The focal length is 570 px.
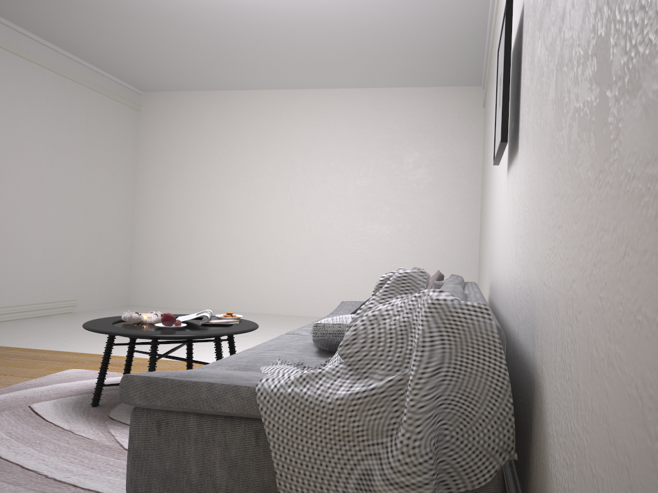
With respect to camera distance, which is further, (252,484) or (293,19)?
(293,19)

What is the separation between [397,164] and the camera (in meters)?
7.80

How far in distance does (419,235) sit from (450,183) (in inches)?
32.1

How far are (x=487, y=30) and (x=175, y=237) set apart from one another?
5217mm

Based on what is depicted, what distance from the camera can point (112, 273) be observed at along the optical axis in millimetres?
8075

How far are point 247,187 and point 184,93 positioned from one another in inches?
68.7

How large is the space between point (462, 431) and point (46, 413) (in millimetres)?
2301

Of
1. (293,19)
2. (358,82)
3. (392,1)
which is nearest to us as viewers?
(392,1)

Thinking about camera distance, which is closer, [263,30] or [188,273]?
[263,30]

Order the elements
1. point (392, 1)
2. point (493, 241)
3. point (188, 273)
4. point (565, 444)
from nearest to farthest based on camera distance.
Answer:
point (565, 444) < point (493, 241) < point (392, 1) < point (188, 273)

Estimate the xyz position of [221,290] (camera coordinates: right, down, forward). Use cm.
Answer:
(-189, 63, 825)

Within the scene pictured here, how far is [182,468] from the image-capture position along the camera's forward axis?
164 centimetres

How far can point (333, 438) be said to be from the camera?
1498 mm

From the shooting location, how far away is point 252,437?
1.60 metres

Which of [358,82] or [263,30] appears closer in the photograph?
[263,30]

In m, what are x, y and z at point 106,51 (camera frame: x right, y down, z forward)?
(-2.94, -2.36, 6.84)

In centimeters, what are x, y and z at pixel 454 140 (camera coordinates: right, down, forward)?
(138, -143, 766)

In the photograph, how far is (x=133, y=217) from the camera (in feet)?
28.0

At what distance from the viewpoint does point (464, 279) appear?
7.59 m

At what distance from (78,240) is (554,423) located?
7.34 m

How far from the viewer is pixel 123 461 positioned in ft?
7.39

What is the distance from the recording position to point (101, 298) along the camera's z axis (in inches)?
309

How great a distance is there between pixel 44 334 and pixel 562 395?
551cm
